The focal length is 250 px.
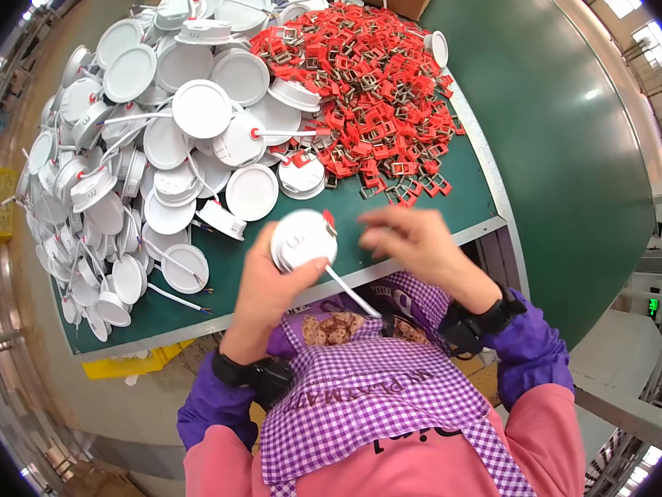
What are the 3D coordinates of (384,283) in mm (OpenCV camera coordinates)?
(97, 63, 451)

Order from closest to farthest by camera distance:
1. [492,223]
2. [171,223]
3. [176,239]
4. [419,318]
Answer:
1. [171,223]
2. [176,239]
3. [492,223]
4. [419,318]

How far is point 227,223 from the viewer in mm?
276

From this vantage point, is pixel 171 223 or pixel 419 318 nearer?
pixel 171 223

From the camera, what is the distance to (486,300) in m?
0.235

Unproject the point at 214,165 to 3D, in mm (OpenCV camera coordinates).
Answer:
(-152, -106, 291)

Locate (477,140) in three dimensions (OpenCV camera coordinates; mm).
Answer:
(245, -182, 349)

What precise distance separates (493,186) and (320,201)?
290mm

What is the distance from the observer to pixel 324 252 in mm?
261

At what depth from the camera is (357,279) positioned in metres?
0.330

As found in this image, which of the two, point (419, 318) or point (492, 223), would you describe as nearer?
point (492, 223)

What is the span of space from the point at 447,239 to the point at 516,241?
0.243 meters

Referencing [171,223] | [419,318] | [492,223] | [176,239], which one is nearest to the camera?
[171,223]

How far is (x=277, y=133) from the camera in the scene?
27.5 centimetres

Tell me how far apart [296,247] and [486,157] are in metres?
0.350

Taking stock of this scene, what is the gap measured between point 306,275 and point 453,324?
7.16 inches

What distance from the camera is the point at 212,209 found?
278 millimetres

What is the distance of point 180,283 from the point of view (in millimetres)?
304

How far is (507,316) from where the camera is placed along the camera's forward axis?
230mm

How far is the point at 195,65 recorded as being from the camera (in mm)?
204

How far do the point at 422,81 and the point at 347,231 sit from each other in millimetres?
242

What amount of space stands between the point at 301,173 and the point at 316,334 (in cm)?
23.5

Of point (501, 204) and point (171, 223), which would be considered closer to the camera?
point (171, 223)
